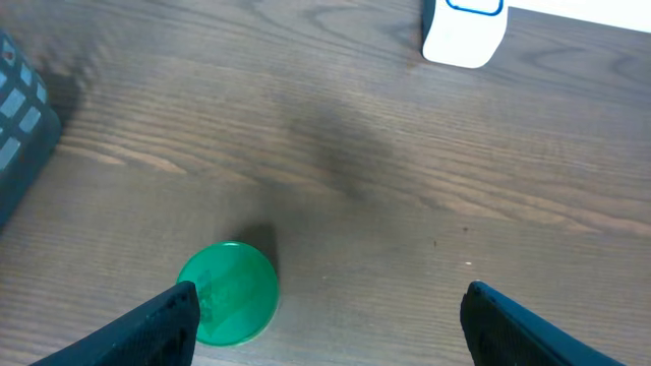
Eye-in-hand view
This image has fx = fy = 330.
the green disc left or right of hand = Left.
